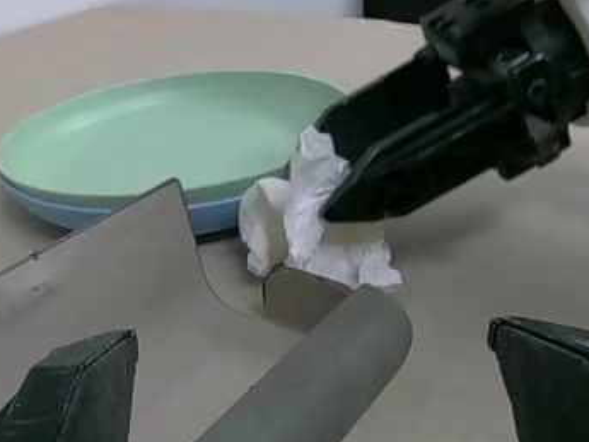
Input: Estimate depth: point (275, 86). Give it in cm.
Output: 43.3 cm
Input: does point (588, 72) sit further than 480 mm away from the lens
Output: no
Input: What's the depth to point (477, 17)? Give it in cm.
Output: 25.0 cm
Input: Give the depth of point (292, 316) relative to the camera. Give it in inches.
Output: 9.3 in
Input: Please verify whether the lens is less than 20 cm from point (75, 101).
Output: no
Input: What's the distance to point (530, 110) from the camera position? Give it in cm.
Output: 23.6 cm
